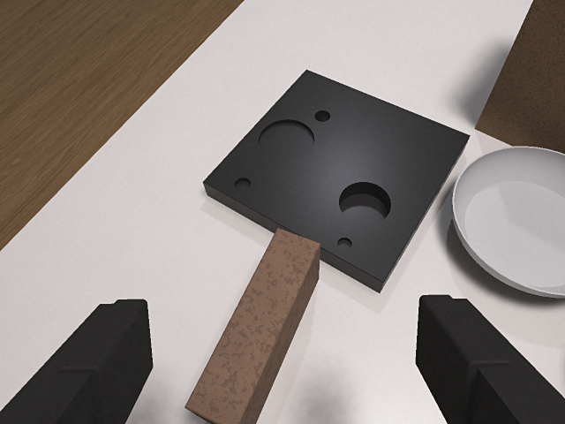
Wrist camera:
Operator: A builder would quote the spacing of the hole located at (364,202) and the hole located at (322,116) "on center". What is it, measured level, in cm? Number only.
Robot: 9.2
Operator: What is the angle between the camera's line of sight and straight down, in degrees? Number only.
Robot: 32
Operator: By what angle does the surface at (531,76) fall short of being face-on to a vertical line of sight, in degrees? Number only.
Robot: 90
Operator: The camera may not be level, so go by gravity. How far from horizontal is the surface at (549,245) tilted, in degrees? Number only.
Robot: 0
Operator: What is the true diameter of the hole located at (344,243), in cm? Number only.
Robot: 1.0
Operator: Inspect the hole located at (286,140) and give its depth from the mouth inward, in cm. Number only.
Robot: 0.4
